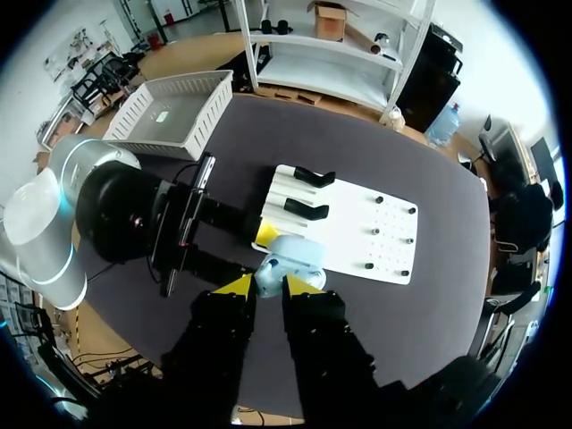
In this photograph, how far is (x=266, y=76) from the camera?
4.285ft

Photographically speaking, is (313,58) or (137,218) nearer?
(137,218)

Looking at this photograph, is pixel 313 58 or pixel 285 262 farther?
pixel 313 58

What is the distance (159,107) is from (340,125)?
52.3cm

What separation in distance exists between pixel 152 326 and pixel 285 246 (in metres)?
0.352

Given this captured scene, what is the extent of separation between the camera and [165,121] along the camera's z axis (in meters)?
0.416

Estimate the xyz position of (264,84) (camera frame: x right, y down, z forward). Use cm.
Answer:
(-9.6, -110.2, 141.9)

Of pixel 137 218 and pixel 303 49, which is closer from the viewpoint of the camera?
pixel 137 218

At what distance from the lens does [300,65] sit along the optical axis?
134.4 cm

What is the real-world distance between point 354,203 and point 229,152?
0.858 feet

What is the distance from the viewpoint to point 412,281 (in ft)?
0.878

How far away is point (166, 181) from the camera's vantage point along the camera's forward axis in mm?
134

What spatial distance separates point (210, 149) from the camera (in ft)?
1.223

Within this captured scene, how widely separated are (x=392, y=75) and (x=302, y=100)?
2.869 ft

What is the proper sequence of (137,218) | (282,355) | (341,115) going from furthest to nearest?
(341,115) > (282,355) > (137,218)

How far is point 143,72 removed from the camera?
1.929 metres

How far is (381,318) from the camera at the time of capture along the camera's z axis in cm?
25.4

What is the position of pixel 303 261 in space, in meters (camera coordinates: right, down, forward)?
(0.018, 0.034, 0.118)

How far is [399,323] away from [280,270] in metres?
0.313

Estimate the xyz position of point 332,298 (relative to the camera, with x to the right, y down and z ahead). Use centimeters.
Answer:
(2.8, 4.3, 8.1)

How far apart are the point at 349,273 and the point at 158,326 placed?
368mm

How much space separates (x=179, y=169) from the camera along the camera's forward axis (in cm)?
36.1

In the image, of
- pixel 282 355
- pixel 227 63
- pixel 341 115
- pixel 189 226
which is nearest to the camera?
pixel 189 226
